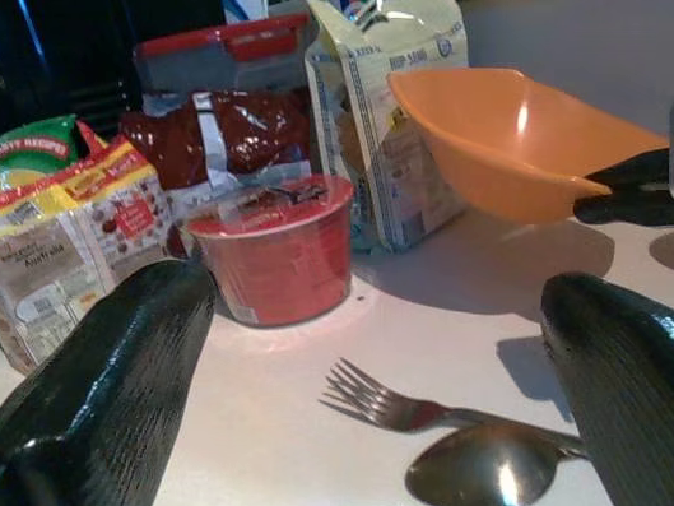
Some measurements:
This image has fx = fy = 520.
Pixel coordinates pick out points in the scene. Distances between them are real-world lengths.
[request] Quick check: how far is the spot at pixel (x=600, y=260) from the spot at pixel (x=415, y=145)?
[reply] around 165 mm
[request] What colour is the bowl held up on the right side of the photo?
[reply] Orange.
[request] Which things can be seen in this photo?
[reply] There is a fork, a spoon, a red tub, an orange bowl, several food packages, a container with a red lid and black gripper fingers.
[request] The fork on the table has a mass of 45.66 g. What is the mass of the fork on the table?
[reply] The fork has a mass of 45.66 g.
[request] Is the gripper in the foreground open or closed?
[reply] It is open.
